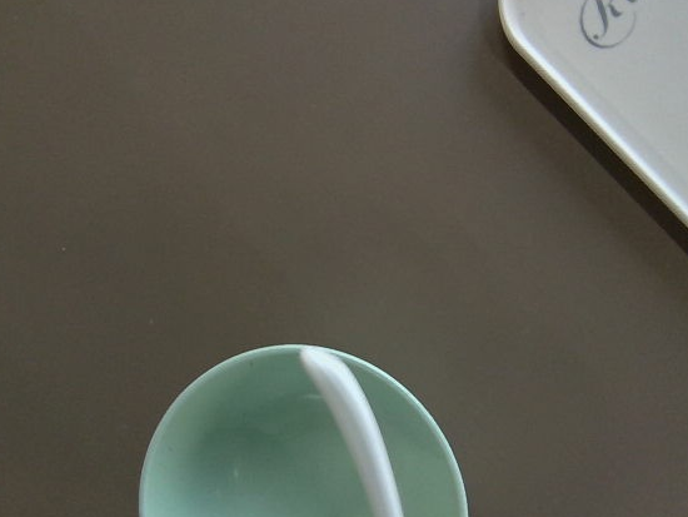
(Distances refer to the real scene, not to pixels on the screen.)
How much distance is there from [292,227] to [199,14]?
12.2 centimetres

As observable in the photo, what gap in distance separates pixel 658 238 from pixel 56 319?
0.303 metres

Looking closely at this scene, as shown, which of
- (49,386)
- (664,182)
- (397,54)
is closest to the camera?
(664,182)

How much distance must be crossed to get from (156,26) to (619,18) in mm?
230

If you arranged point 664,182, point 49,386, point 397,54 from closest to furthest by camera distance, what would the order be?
point 664,182, point 397,54, point 49,386

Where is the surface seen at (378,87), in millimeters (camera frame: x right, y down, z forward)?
(17, -85, 286)

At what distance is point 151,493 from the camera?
0.240 meters

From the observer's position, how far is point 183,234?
299mm

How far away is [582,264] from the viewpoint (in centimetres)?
26.8

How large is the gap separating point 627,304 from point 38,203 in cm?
30.3

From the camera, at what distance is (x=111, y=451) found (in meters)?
0.301

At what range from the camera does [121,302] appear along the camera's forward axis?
30.3cm

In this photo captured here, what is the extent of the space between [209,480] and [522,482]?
145mm

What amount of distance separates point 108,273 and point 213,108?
0.103 m

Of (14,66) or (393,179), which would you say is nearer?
(393,179)

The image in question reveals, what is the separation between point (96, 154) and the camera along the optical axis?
0.308m

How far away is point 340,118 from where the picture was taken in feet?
0.946

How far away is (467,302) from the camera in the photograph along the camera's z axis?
27.5 centimetres

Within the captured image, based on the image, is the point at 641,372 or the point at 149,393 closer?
the point at 641,372

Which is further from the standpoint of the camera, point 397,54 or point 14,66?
point 14,66

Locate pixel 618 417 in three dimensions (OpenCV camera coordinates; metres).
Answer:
(0.125, 0.073, 0.263)

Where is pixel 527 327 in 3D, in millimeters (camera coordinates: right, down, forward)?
(86, 32, 271)

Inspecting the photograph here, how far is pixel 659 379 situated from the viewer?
0.261 meters
